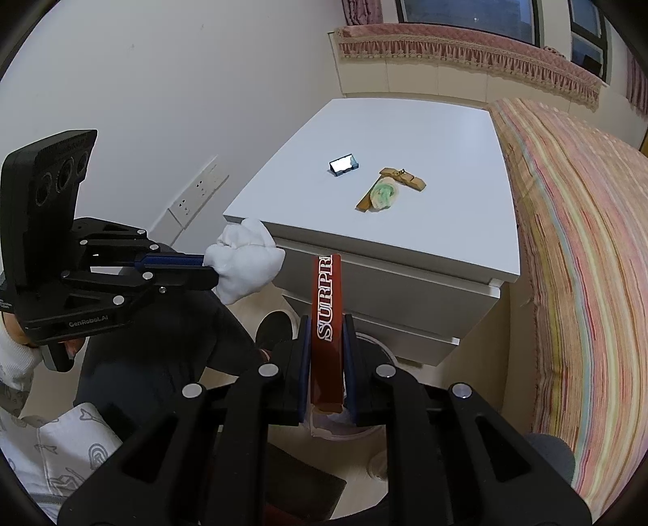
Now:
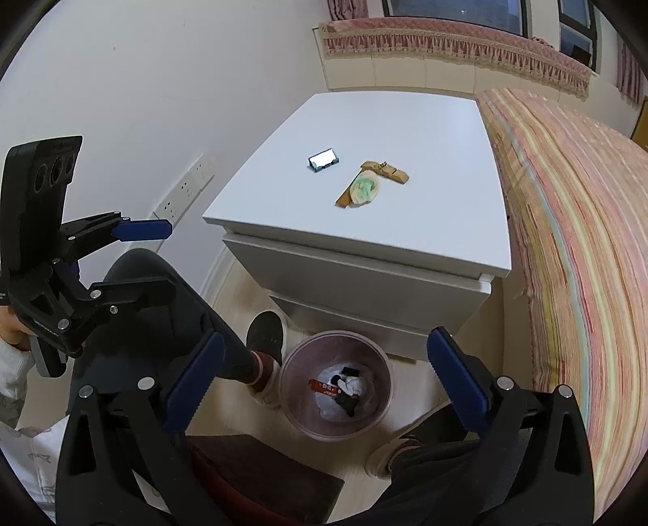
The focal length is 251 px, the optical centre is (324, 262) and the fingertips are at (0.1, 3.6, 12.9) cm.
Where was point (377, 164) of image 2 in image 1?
[396, 170]
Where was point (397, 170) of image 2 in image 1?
[415, 178]
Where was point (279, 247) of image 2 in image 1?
[300, 248]
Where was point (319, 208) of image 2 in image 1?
[340, 211]
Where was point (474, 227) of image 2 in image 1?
[486, 234]
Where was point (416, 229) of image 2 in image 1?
[433, 234]
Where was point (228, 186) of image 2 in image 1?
[248, 186]
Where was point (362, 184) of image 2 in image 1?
[381, 190]
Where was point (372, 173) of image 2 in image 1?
[391, 180]
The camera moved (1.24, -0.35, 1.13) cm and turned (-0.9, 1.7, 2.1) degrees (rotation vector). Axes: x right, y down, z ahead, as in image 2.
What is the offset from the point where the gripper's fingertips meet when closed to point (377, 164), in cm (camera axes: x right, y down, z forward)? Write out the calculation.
Same point in image 1: (396, 170)
Lens distortion: small
With the camera's turn undone = (396, 170) rotated by (0.9, -1.7, -2.1) degrees = (385, 164)
Disparity in x = 385 − 377 = 8 px, too small to triangulate
Depth ≈ 26.1 cm
Right of the camera ≈ 6.0 cm
Down from the camera ≈ -11.0 cm
Offset = (right, down, depth) − fingertips = (6.0, -11.0, 26.1) − (0.1, 3.6, 12.9) = (5.9, -14.6, 13.2) cm
If I closed now, would that point be between the fingertips? no
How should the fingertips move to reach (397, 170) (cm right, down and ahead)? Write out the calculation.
Same point in image 1: (415, 178)
Lens distortion: small
With the camera's turn undone = (415, 178) rotated by (0.9, -1.7, -2.1) degrees = (404, 171)
Disparity in x = 404 − 397 = 7 px, too small to triangulate
Depth ≈ 24.6 cm
Right of the camera ≈ 7.8 cm
Down from the camera ≈ -9.8 cm
Offset = (right, down, depth) − fingertips = (7.8, -9.8, 24.6) − (0.1, 3.6, 12.9) = (7.7, -13.4, 11.7) cm
If I closed now, would that point be between the fingertips? no
